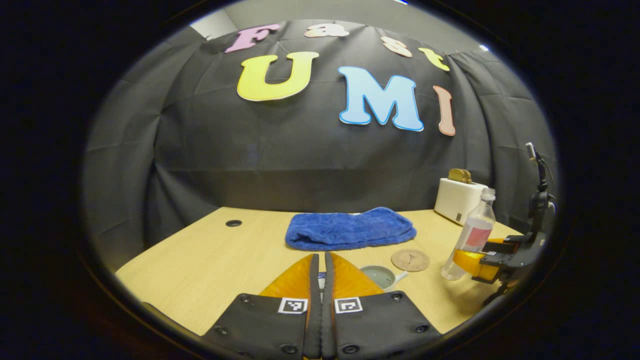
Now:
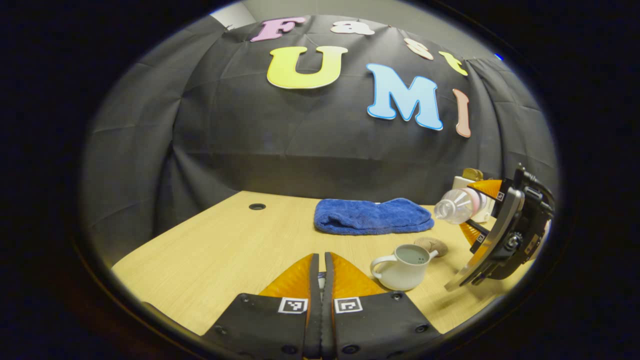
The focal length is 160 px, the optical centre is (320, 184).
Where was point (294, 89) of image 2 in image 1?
[263, 101]
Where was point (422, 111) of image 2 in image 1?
[400, 112]
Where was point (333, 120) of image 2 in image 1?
[304, 130]
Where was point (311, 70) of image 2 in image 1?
[280, 80]
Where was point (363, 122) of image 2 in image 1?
[336, 130]
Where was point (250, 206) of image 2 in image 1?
[227, 223]
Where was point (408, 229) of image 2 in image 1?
[386, 242]
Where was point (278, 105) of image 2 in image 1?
[248, 119]
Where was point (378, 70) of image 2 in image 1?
[350, 73]
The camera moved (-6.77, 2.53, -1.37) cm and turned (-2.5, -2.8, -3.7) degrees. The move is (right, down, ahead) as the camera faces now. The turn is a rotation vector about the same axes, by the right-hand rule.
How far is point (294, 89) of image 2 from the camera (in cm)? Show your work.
Same point in image 1: (263, 101)
Lens distortion: too large to triangulate
Depth by eye ≈ 53.7 cm
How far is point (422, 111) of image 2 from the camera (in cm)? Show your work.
Same point in image 1: (400, 112)
Lens distortion: too large to triangulate
Depth by eye ≈ 54.7 cm
